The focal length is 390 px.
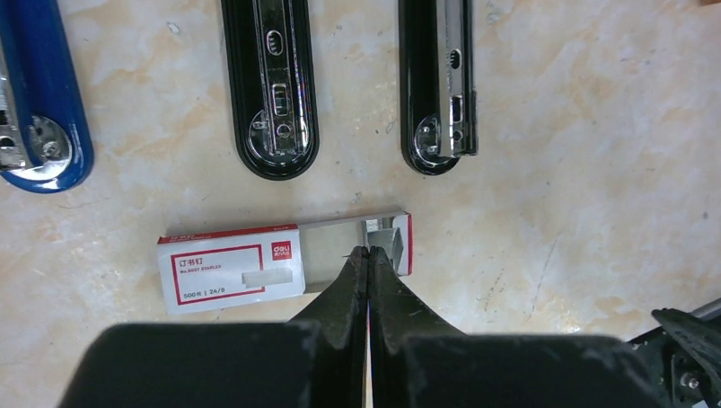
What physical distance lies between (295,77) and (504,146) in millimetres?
137

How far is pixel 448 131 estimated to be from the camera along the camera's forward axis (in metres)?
0.19

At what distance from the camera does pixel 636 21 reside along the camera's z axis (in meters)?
0.24

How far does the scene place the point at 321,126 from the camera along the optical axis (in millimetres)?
207

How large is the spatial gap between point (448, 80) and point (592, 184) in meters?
0.15

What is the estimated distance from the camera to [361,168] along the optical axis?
8.58 inches

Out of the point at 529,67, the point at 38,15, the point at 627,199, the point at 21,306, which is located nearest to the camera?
the point at 38,15

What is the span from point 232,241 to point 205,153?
46 mm

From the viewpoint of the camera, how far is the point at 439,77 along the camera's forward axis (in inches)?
7.55

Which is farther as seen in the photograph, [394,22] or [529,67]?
[529,67]

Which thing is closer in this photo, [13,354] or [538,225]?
[13,354]

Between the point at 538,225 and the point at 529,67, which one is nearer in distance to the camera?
the point at 529,67

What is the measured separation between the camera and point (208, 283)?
19.6 cm

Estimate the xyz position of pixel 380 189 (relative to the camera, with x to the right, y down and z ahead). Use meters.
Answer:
(0.011, -0.008, 0.224)

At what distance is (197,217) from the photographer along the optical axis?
20.1 centimetres

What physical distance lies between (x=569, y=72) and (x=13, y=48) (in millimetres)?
280

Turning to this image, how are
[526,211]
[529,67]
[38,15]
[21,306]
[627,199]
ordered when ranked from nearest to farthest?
[38,15] → [21,306] → [529,67] → [526,211] → [627,199]

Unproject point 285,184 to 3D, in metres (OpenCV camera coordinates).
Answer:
(-0.040, -0.010, 0.209)

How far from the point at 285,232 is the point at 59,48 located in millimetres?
126

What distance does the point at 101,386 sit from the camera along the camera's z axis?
3.1cm

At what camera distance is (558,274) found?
274 mm

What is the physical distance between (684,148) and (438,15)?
228 millimetres

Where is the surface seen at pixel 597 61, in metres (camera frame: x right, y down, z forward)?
(0.151, -0.091, 0.242)
